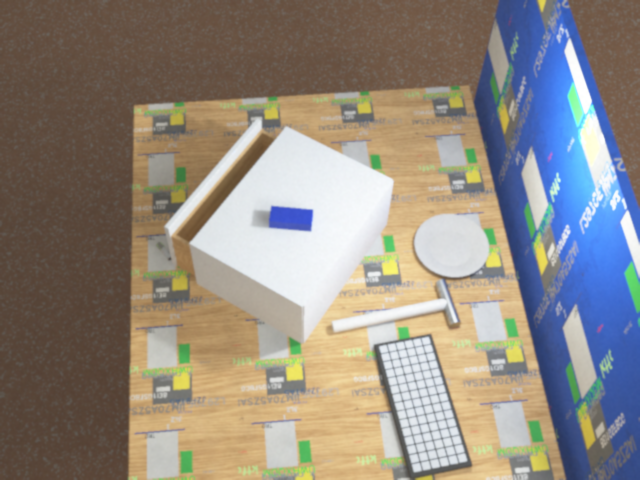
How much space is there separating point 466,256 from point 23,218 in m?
1.53

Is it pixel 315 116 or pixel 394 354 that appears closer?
pixel 394 354

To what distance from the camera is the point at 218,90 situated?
3206 millimetres

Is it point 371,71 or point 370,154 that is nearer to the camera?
point 370,154

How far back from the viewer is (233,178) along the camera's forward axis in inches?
82.15

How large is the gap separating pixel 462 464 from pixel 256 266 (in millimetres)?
579

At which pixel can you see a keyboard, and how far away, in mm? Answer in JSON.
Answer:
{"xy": [422, 407], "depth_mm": 1878}

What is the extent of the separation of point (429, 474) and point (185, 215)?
2.459 ft

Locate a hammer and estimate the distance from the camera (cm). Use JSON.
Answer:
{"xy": [406, 311], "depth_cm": 198.9}

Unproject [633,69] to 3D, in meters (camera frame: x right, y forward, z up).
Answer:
(1.147, 3.304, 0.624)

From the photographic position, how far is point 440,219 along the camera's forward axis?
2132mm

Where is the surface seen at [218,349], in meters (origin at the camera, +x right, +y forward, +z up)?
(-0.220, 1.957, -0.237)

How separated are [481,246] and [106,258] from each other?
1.27 m

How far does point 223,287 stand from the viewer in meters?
1.97

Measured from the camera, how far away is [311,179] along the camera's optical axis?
1993 mm

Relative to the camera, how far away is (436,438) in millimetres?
1843

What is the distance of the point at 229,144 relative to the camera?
225.7 centimetres

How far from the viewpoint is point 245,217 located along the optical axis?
1935 millimetres
